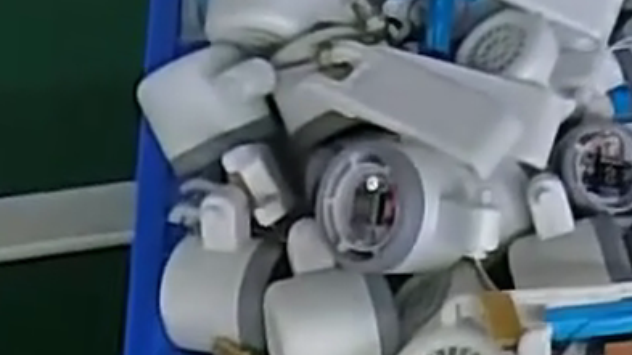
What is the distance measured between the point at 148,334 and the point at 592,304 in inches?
8.30

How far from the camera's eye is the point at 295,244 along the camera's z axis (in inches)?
22.19

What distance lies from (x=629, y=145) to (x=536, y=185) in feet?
0.258

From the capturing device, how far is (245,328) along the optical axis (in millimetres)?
569

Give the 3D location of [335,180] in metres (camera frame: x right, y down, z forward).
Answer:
(0.009, 0.002, 0.542)

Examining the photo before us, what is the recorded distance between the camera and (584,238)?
54.1 centimetres

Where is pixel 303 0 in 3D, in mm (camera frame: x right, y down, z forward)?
(-6, -93, 633)

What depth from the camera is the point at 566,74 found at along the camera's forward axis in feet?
1.955

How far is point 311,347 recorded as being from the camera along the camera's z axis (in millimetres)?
522

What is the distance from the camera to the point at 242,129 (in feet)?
2.037

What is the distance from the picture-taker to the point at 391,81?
1.863ft

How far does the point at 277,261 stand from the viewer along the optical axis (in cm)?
57.3

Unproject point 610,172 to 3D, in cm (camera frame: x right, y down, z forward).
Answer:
(14.9, -0.3, 59.0)

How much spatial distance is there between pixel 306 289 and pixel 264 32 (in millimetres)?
153

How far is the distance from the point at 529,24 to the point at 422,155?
0.371ft

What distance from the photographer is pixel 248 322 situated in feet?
1.863

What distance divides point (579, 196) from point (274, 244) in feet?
0.499

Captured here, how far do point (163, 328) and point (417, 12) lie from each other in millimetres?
219
